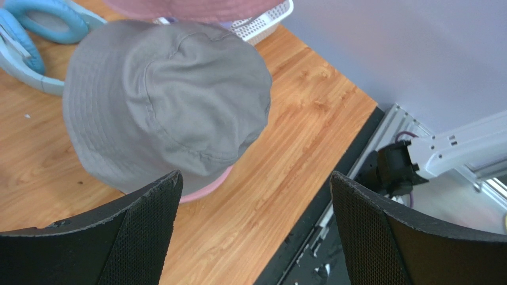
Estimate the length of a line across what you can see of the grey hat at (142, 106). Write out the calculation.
Physical size ~ 22.0 cm
Edge pixels: (63, 103), (268, 112)
Size in the image = sqrt((268 - 63)**2 + (112 - 103)**2) = 205 px
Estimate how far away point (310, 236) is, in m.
0.487
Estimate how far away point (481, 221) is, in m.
0.633
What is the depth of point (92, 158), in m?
0.279
